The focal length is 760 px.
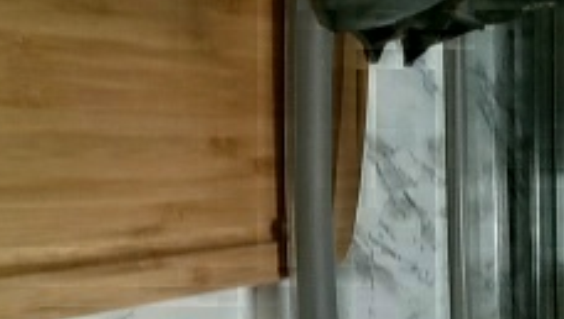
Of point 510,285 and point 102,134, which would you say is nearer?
point 102,134

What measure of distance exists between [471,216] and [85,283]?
0.790 ft

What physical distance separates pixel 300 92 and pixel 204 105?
0.114 feet

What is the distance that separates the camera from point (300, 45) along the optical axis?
0.27 meters

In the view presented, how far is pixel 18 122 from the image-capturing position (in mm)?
214

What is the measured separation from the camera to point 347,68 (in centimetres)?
31.1

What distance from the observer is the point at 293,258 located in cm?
27.3

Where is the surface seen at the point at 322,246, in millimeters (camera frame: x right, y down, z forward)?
(15, 31, 271)

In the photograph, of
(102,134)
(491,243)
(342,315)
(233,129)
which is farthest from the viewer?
(491,243)

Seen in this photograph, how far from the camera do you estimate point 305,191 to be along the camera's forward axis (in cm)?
27.0

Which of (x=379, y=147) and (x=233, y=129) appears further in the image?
(x=379, y=147)

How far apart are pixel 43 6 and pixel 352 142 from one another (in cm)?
13.9

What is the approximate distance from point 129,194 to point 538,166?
0.26m

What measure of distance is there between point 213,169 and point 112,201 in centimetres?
4.1

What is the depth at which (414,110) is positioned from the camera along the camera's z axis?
374mm

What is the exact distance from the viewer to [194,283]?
25.4 centimetres

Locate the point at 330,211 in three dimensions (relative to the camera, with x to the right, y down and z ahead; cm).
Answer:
(1.7, 1.9, 27.4)

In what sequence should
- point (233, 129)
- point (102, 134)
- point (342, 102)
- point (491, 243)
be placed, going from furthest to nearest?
point (491, 243)
point (342, 102)
point (233, 129)
point (102, 134)

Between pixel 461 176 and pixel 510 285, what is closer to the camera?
pixel 461 176

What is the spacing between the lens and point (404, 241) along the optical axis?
0.37 metres

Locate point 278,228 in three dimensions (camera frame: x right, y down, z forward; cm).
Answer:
(-0.1, 2.6, 28.3)

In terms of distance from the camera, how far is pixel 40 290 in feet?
0.71
